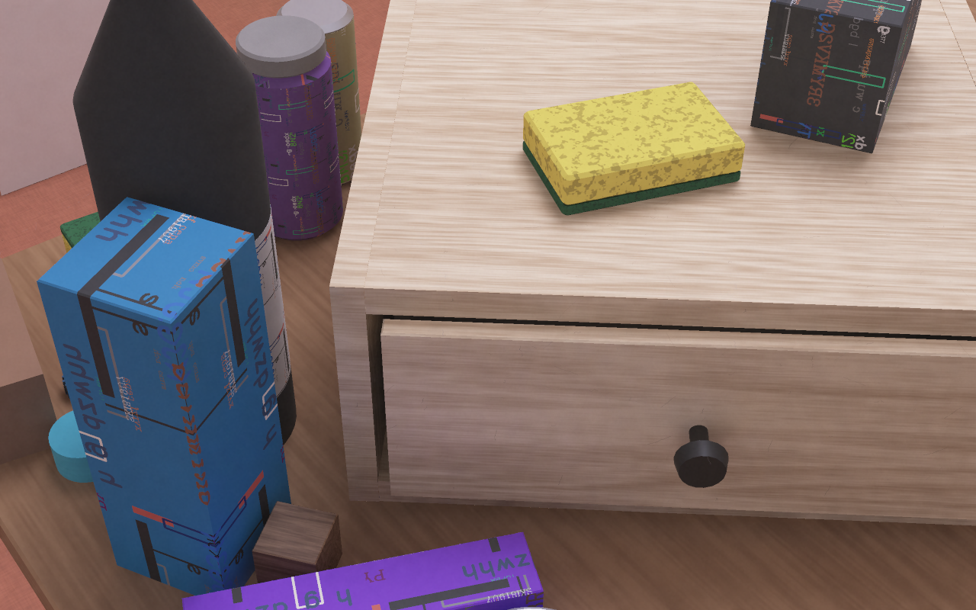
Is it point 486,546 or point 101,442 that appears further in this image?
point 486,546

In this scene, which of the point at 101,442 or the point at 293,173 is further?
the point at 293,173

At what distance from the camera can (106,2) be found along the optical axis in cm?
200.2

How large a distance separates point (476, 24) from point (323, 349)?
0.230 meters

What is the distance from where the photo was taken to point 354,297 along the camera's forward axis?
66.2 centimetres

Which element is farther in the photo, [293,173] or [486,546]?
[293,173]

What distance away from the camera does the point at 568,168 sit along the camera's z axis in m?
0.691

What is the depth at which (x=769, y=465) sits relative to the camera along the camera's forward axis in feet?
2.329

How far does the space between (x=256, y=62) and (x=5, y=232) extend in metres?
1.295

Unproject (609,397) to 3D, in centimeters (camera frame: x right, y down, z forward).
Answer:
(6.2, 4.7, 68.2)

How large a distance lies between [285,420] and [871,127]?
14.70 inches

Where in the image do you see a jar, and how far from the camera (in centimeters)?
(296, 123), 87.2 centimeters

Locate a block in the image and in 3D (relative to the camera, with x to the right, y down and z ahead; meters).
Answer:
(296,543), at (-0.099, 0.124, 0.696)

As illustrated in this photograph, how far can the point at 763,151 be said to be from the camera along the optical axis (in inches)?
29.46

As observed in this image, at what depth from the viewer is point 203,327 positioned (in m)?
0.600

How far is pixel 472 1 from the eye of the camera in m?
0.875

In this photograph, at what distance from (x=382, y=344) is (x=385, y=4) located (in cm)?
196.6

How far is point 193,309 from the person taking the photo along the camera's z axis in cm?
58.7

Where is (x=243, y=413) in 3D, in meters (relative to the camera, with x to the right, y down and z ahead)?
(-0.121, 0.054, 0.661)
